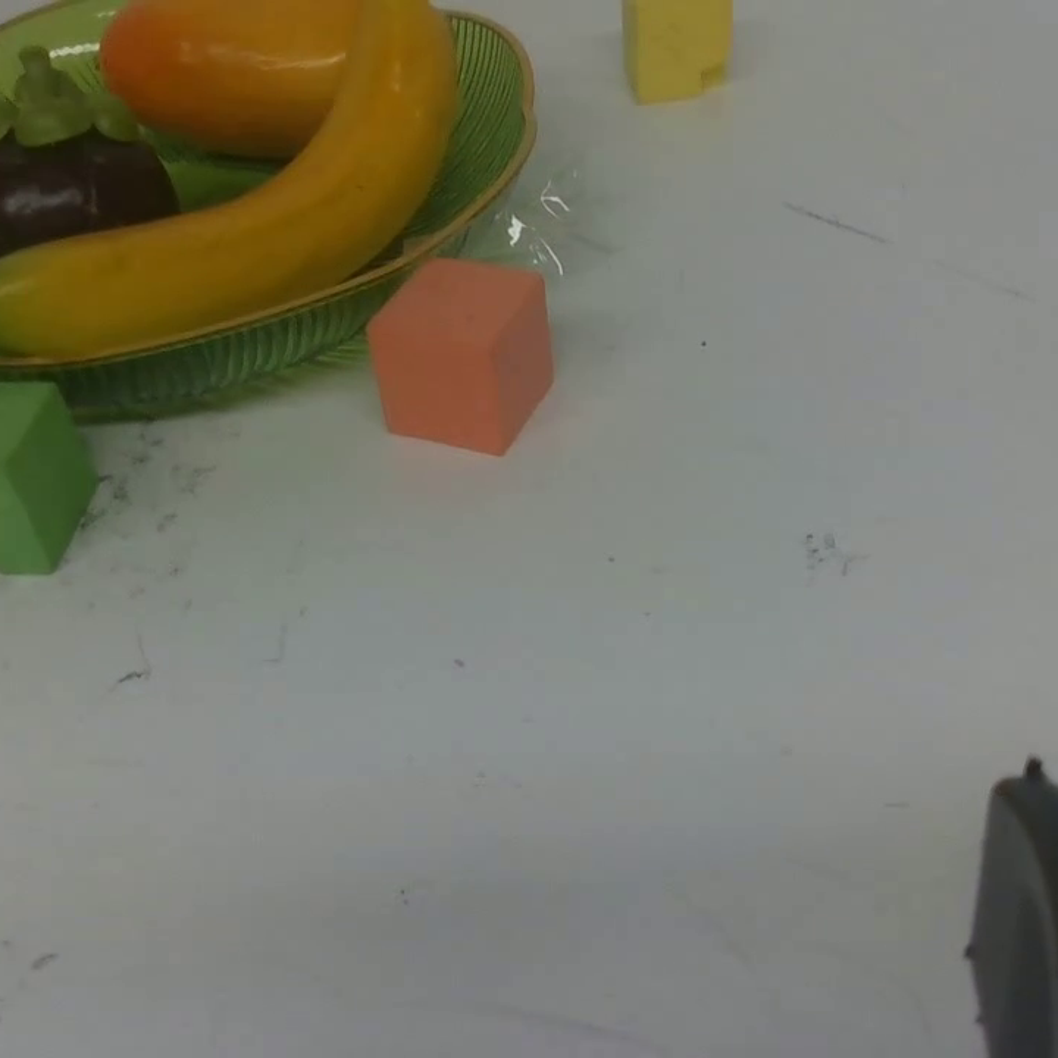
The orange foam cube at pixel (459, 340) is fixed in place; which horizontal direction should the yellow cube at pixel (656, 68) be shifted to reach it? left
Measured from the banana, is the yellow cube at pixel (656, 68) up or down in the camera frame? up
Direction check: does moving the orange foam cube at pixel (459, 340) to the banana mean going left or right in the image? left
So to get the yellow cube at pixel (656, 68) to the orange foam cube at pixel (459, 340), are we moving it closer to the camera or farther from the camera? closer
